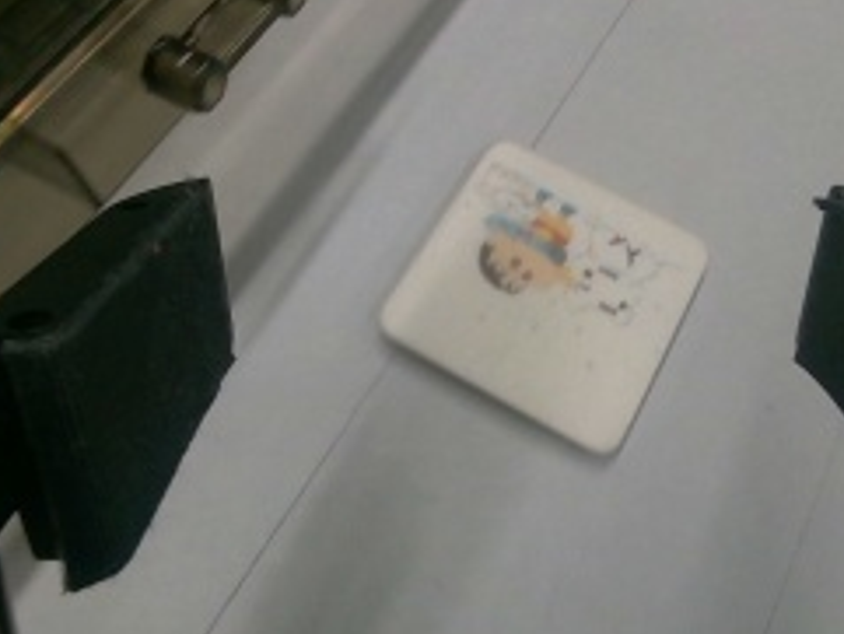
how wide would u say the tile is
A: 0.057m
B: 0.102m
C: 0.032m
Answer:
A
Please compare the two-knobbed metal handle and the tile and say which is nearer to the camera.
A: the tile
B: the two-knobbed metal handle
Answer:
B
